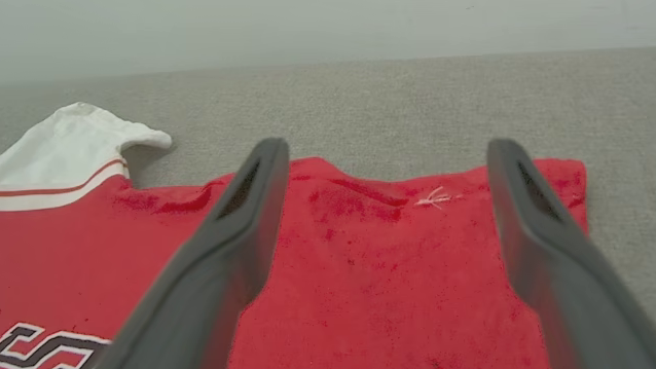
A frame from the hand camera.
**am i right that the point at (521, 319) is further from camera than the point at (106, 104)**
nope

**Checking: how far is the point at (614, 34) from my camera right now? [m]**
around 0.504 m

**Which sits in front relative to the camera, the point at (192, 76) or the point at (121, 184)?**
the point at (121, 184)

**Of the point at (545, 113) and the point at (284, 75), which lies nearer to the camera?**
the point at (545, 113)

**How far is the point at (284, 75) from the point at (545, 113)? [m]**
around 0.231 m

